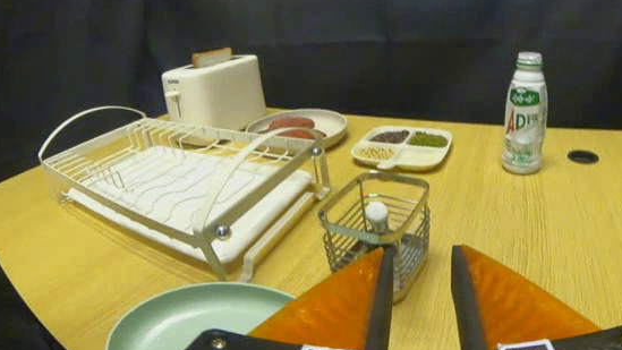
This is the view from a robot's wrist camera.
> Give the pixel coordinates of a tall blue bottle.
I don't see a tall blue bottle.
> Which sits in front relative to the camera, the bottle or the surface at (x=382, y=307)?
The surface at (x=382, y=307).
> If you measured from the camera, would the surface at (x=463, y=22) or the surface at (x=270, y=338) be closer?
The surface at (x=270, y=338).
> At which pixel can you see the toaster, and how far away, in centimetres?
(x=213, y=91), 68.4 centimetres
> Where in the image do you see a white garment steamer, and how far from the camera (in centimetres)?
I'd need a view that shows the white garment steamer, and this one doesn't.
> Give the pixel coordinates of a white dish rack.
(x=179, y=184)
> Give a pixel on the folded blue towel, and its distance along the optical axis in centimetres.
The camera can't see the folded blue towel from here.
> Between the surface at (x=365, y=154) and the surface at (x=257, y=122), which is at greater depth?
The surface at (x=257, y=122).
